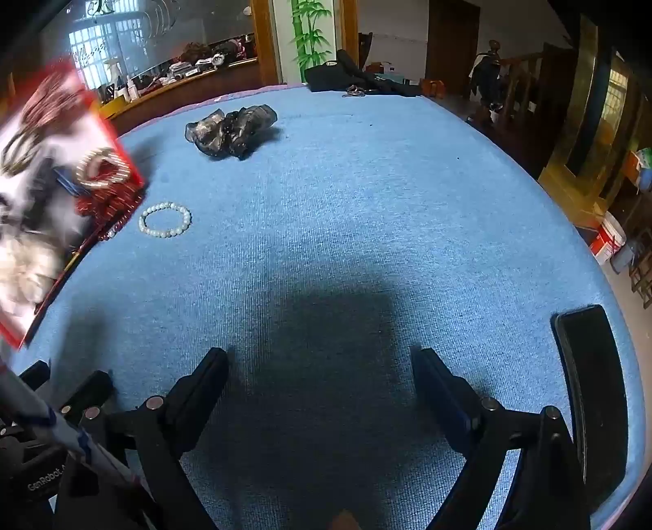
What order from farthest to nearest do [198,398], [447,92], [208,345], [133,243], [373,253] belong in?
[447,92] → [133,243] → [373,253] → [208,345] → [198,398]

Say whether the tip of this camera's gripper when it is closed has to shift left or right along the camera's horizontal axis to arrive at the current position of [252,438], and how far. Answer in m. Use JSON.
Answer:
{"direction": "left", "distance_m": 0.034}

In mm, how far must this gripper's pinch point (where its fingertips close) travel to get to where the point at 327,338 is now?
8

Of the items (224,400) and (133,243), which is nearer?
(224,400)

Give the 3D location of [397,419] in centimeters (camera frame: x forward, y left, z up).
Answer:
(10.0, -3.5, -6.4)

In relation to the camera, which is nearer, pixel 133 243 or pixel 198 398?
pixel 198 398

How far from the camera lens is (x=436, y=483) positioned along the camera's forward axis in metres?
0.079

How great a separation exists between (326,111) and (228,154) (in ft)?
0.592

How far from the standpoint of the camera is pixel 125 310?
142mm

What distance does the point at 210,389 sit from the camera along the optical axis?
0.085 m

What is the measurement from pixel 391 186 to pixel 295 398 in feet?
0.584

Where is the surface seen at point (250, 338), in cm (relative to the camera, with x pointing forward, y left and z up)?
(12.8, 3.9, -3.0)

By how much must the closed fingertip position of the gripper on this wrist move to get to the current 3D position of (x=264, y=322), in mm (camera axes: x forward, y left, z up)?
(4, 32, 14)

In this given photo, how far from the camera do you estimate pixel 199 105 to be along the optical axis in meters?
0.448

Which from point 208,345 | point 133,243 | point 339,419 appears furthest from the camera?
point 133,243

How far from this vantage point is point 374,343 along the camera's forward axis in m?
0.123

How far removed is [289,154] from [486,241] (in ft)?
0.684

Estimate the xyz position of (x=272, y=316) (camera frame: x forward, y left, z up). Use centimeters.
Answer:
(13.5, 2.7, -1.9)

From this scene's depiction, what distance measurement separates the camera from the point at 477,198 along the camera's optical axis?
0.187 meters

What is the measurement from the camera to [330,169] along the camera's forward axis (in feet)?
0.711

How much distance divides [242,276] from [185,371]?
68 mm

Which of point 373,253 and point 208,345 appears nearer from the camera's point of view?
point 208,345

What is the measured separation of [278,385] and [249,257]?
0.284ft

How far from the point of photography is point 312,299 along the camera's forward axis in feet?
0.459

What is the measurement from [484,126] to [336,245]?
300.3cm

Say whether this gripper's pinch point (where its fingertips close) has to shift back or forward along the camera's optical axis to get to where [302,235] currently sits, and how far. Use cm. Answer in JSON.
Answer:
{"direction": "forward", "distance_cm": 4.0}

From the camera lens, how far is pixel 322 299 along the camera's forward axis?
140mm
